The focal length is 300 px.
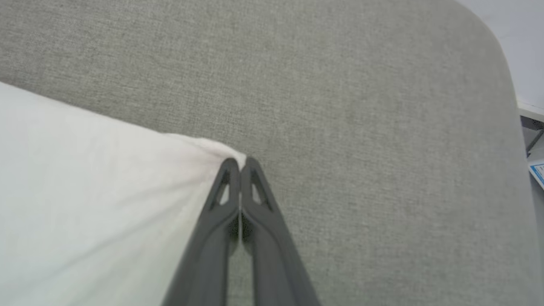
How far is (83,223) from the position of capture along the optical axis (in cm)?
12.3

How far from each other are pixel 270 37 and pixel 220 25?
0.106ft

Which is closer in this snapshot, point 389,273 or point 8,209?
point 8,209

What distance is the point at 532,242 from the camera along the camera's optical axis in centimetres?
21.7

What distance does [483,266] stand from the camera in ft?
0.634

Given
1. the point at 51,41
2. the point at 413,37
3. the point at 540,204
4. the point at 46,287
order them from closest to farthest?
the point at 46,287 < the point at 51,41 < the point at 413,37 < the point at 540,204

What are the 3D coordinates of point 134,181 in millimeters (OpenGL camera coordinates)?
(-65, -14, -134)

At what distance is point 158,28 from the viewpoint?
0.163 meters

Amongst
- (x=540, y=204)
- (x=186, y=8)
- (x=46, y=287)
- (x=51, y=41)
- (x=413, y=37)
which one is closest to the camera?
(x=46, y=287)

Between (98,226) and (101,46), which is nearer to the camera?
(98,226)

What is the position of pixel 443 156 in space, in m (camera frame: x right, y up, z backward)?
(0.112, -0.002, -0.206)

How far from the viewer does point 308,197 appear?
0.164 m

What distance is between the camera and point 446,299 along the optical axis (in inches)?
6.93

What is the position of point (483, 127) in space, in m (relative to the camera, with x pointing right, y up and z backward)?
(0.153, 0.018, -0.230)

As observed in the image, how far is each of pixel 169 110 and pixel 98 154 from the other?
1.62 inches

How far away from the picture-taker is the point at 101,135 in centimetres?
13.5

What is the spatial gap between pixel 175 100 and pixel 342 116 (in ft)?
0.331

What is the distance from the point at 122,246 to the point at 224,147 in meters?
0.067

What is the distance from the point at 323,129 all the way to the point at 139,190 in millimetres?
108

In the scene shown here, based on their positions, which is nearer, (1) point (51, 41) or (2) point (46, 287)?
(2) point (46, 287)

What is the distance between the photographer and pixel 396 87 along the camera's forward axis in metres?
0.210

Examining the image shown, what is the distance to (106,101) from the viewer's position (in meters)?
0.141

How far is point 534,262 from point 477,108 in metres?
0.113
